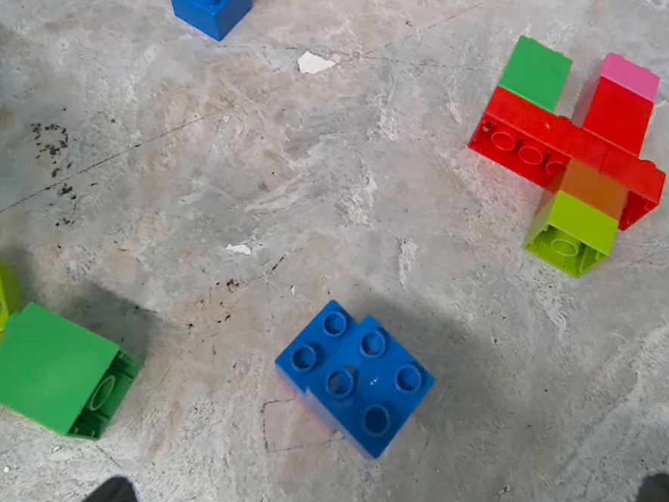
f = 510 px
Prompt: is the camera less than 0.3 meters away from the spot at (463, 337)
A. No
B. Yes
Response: B

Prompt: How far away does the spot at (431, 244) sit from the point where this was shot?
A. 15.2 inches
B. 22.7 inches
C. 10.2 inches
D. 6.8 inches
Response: C

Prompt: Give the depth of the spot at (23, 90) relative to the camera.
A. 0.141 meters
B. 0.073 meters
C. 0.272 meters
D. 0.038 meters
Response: C

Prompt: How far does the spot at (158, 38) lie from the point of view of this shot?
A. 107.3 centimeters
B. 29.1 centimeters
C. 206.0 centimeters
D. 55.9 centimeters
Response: B

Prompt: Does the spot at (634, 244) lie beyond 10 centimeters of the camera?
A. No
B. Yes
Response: B

